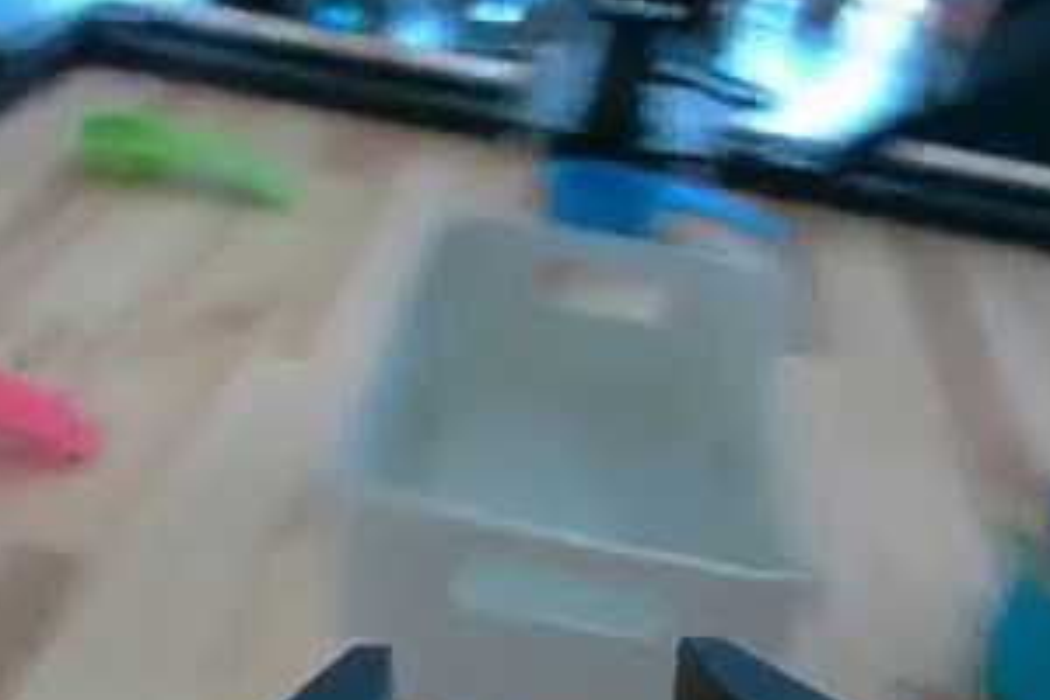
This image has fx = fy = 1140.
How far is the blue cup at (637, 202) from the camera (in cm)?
76.6
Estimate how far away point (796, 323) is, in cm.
62.6
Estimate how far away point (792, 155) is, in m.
0.776
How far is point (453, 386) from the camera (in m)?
0.479
